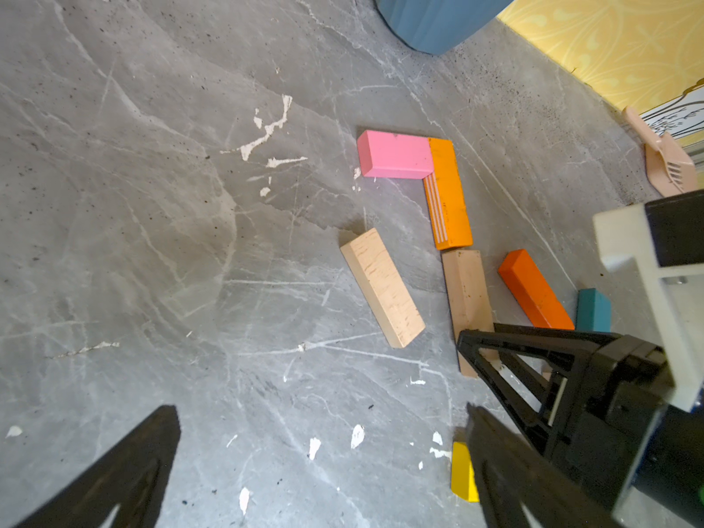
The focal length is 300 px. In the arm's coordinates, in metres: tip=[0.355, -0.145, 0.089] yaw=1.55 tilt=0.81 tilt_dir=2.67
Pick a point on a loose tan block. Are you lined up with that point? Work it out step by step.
Loose tan block: pixel (381, 286)
Going straight down, the gripper lands at: (257, 384)
Gap right in the picture ≈ 0.077 m
Gap up in the picture ≈ 0.055 m
Picture right, in the arm's axes = (cos(yaw), sin(yaw)) = (cos(1.55), sin(1.55)) = (0.021, 1.000)
Picture up, in the arm's axes = (-sin(yaw), cos(yaw)) = (-1.000, 0.021)
Move = gap right × picture right + gap up × picture up = 0.077 × (0.021, 1.000) + 0.055 × (-1.000, 0.021) = (-0.053, 0.078) m
New position = tip + move = (0.355, -0.145) + (-0.053, 0.078) = (0.302, -0.067) m
Distance to move = √((-0.053)² + 0.078²) = 0.094 m
Lined up (within 0.02 m)? 0.094 ≥ 0.02, so no
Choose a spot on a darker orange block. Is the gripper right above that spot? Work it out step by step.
Darker orange block: pixel (533, 291)
Going straight down, the gripper lands at: (257, 384)
Gap right in the picture ≈ 0.240 m
Gap up in the picture ≈ 0.060 m
Picture right, in the arm's axes = (cos(yaw), sin(yaw)) = (cos(1.55), sin(1.55)) = (0.021, 1.000)
Picture up, in the arm's axes = (-sin(yaw), cos(yaw)) = (-1.000, 0.021)
Move = gap right × picture right + gap up × picture up = 0.240 × (0.021, 1.000) + 0.060 × (-1.000, 0.021) = (-0.055, 0.241) m
New position = tip + move = (0.355, -0.145) + (-0.055, 0.241) = (0.300, 0.096) m
Distance to move = √((-0.055)² + 0.241²) = 0.247 m
Lined up (within 0.02 m)? 0.247 ≥ 0.02, so no
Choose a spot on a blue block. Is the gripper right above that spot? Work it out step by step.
Blue block: pixel (594, 311)
Going straight down, the gripper lands at: (257, 384)
Gap right in the picture ≈ 0.330 m
Gap up in the picture ≈ 0.046 m
Picture right, in the arm's axes = (cos(yaw), sin(yaw)) = (cos(1.55), sin(1.55)) = (0.021, 1.000)
Picture up, in the arm's axes = (-sin(yaw), cos(yaw)) = (-1.000, 0.021)
Move = gap right × picture right + gap up × picture up = 0.330 × (0.021, 1.000) + 0.046 × (-1.000, 0.021) = (-0.039, 0.331) m
New position = tip + move = (0.355, -0.145) + (-0.039, 0.331) = (0.316, 0.186) m
Distance to move = √((-0.039)² + 0.331²) = 0.333 m
Lined up (within 0.02 m)? 0.333 ≥ 0.02, so no
